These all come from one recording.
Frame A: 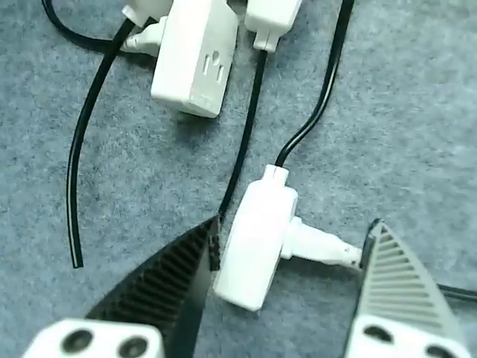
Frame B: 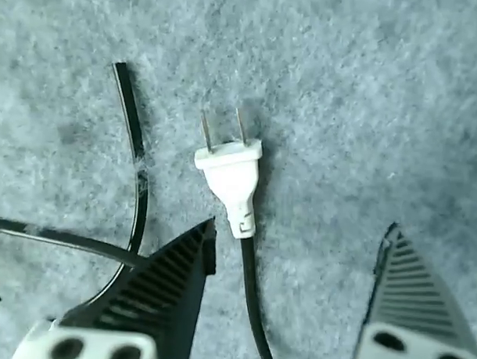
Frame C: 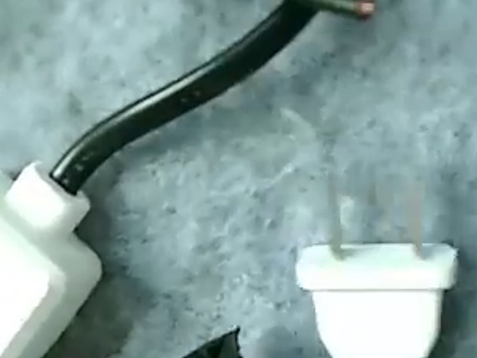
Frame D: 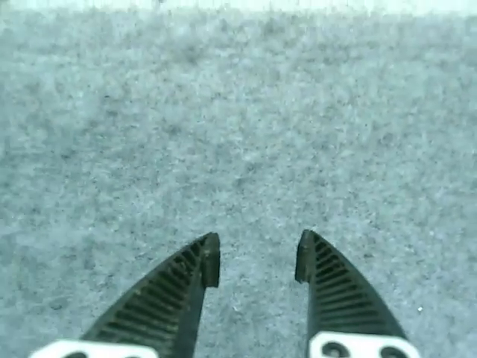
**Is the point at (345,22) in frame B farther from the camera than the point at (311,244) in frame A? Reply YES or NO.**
NO

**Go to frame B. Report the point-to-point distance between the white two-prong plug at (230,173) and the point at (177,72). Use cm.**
around 3.8 centimetres

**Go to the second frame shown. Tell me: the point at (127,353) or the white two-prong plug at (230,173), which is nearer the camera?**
the point at (127,353)

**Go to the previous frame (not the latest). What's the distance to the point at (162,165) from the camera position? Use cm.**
around 12.7 centimetres

